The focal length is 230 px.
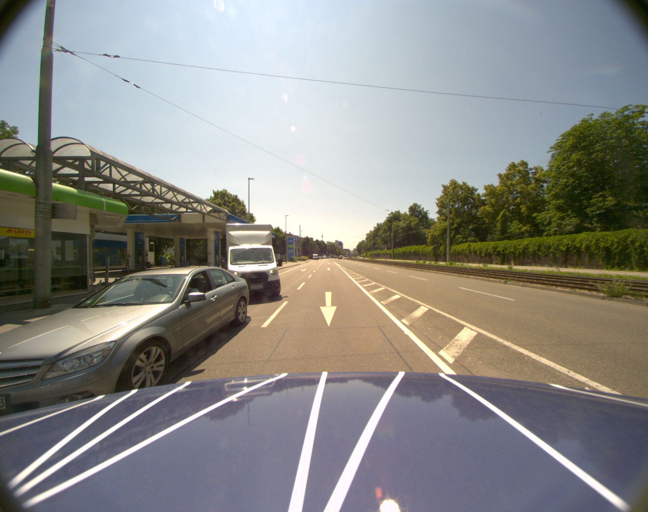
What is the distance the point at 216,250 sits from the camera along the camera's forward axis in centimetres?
2596

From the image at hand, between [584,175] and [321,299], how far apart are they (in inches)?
1088

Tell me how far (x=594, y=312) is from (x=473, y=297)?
117 inches

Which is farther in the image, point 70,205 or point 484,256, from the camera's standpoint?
point 484,256

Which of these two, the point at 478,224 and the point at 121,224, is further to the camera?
the point at 478,224

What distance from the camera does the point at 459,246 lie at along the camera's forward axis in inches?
1417

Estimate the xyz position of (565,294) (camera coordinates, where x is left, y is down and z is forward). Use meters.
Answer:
(-9.10, 1.37, 8.64)

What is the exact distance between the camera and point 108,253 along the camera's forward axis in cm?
2809

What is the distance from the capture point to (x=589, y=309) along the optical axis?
263 inches

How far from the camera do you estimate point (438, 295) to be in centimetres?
902

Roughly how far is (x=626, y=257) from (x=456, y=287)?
16.0 metres

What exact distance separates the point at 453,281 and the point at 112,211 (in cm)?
1719

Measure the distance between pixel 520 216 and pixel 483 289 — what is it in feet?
114

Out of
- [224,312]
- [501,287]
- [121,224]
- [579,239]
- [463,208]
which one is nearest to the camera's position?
[224,312]

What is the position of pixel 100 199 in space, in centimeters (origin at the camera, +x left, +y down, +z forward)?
(876, -229, 888)

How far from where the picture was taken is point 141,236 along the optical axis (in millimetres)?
26365

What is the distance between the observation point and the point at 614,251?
16.7 meters

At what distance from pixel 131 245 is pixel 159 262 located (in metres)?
20.5

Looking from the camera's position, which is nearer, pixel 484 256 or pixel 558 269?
pixel 558 269

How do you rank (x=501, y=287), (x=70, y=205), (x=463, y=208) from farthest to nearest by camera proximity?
(x=463, y=208)
(x=501, y=287)
(x=70, y=205)

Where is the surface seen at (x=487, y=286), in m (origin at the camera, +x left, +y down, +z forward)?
(-8.19, 1.40, 11.46)

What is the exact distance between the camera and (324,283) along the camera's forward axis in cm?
1373

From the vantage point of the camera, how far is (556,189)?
884 inches
